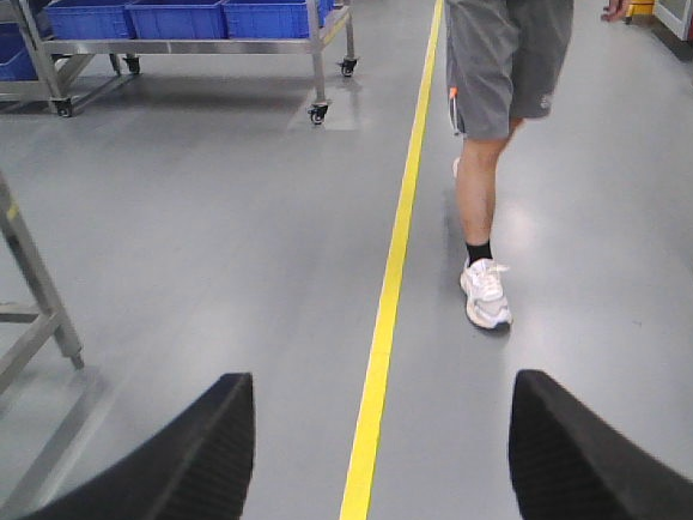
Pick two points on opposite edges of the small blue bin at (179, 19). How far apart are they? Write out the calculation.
Real size ≈ 45.8 cm
Edges: (133, 19), (223, 19)
Size in pixels = 223 − 133 = 90 px
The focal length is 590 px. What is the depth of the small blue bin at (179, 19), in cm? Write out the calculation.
Depth = focal length × real size ÷ size in pixels = 590 × 45.8 ÷ 90 = 300.2 cm
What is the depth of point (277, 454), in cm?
134.1
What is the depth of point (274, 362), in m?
1.588
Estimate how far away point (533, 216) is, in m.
2.167
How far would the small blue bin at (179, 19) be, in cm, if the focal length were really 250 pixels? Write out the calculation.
Depth = focal length × real size ÷ size in pixels = 250 × 45.8 ÷ 90 = 127.2 cm
